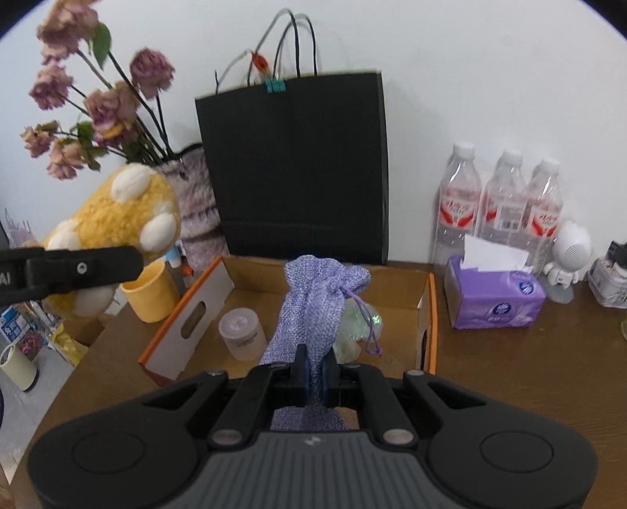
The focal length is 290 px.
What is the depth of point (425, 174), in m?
0.416
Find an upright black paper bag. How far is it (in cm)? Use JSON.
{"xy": [292, 168], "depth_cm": 35.3}
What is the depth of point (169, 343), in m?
0.355
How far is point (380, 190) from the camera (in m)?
0.334
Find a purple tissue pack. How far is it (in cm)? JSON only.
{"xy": [496, 298], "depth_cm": 32.8}
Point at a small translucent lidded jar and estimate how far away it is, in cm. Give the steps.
Location: (241, 333)
Edge pixels: (224, 344), (263, 329)
Size in pixels = √((263 − 224)² + (344 − 329)²) = 42 px
Real size ≈ 5.4 cm
Depth = focal length × real size / size in pixels = 290 × 5.4 / 42 = 37.3 cm
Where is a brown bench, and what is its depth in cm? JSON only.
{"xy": [510, 376], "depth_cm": 30.1}
